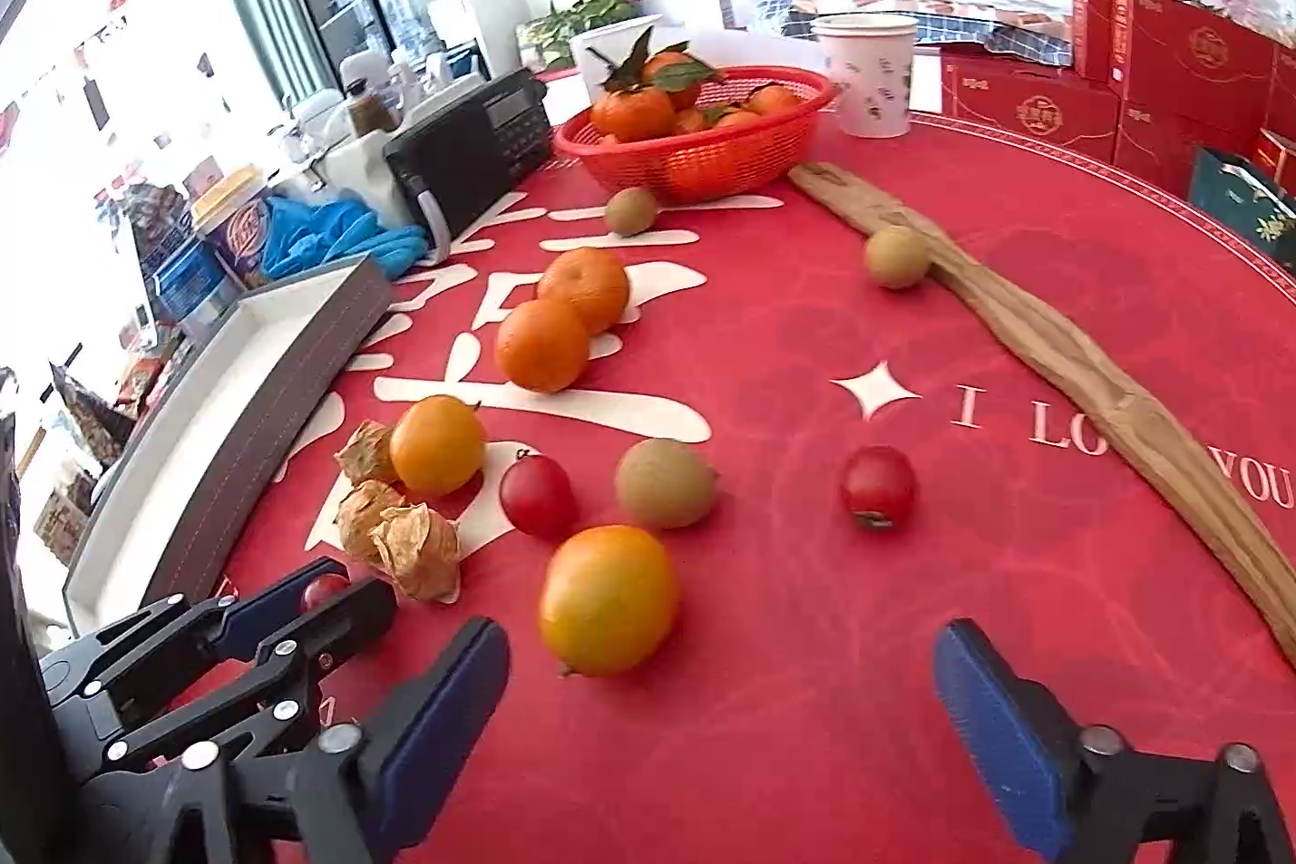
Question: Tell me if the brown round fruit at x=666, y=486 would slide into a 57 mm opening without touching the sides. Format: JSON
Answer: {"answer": true}

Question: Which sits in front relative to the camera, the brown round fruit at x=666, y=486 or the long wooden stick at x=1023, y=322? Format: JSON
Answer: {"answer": "brown round fruit"}

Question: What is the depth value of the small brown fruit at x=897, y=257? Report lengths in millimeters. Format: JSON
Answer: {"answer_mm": 199}

